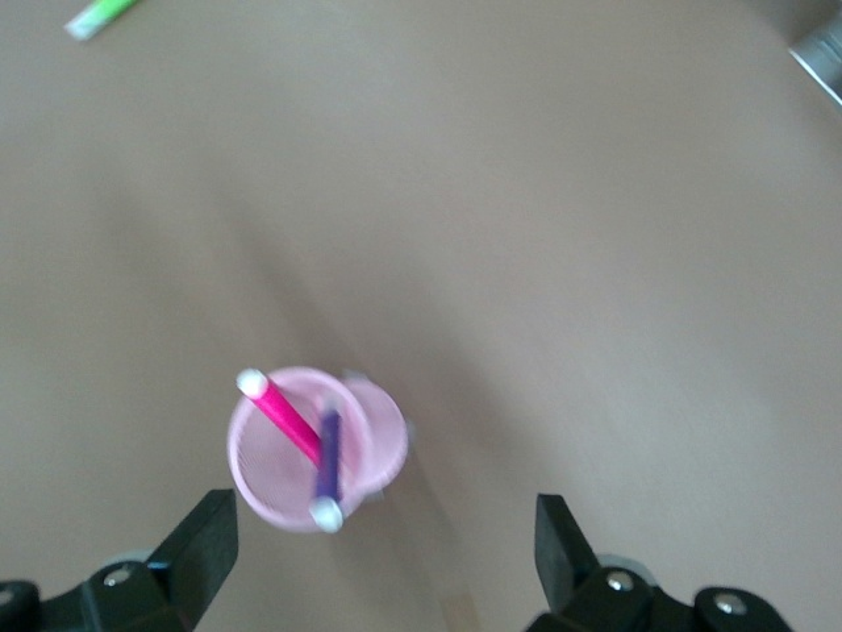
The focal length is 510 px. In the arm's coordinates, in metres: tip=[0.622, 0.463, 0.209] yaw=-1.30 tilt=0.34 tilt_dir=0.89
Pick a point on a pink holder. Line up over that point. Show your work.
Pink holder: pixel (272, 473)
Where the gripper would land: (467, 445)
Error right in the picture ≈ -0.107 m
Error up in the picture ≈ -0.010 m
Picture right, in the arm's axes = (cos(yaw), sin(yaw)) = (cos(-1.30), sin(-1.30)) = (0.267, -0.964)
Picture up, in the arm's axes = (-sin(yaw), cos(yaw)) = (0.964, 0.267)
Move = error right × picture right + error up × picture up = -0.107 × (0.267, -0.964) + (-0.010) × (0.964, 0.267) = (-0.038, 0.100) m
Target = tip + move = (0.622, 0.463) + (-0.038, 0.100) = (0.584, 0.563) m
Distance to move = √((-0.038)² + 0.100²) = 0.107 m
Lined up before moving (within 0.02 m)? 0.107 ≥ 0.02, so no
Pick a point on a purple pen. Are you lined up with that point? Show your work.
Purple pen: pixel (325, 510)
Where the gripper would land: (467, 445)
Error right in the picture ≈ -0.064 m
Error up in the picture ≈ -0.025 m
Picture right, in the arm's axes = (cos(yaw), sin(yaw)) = (cos(-1.30), sin(-1.30)) = (0.267, -0.964)
Picture up, in the arm's axes = (-sin(yaw), cos(yaw)) = (0.964, 0.267)
Move = error right × picture right + error up × picture up = -0.064 × (0.267, -0.964) + (-0.025) × (0.964, 0.267) = (-0.041, 0.055) m
Target = tip + move = (0.622, 0.463) + (-0.041, 0.055) = (0.581, 0.518) m
Distance to move = √((-0.041)² + 0.055²) = 0.069 m
Lined up (within 0.02 m)? 0.069 ≥ 0.02, so no
